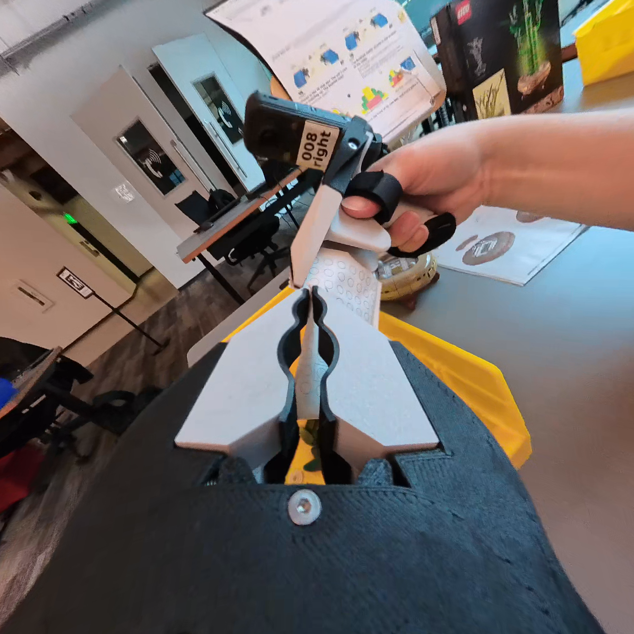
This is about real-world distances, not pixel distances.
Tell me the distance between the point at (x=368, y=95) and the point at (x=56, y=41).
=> 15.1 ft.
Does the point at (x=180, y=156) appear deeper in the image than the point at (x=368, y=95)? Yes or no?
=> Yes.
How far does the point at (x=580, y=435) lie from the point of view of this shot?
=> 0.7 ft.
